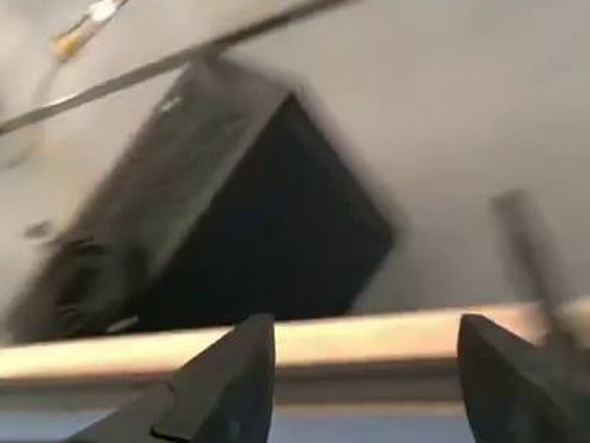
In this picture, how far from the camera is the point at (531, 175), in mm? I'd say 1151 mm.
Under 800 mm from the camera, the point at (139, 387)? Yes
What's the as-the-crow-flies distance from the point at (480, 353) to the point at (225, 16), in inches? Around 82.7 in, point to point.
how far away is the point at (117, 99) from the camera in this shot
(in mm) Somewhere near 2113 mm.
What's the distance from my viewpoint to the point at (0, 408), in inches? About 15.6 in.
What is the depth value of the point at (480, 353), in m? About 0.089 m.
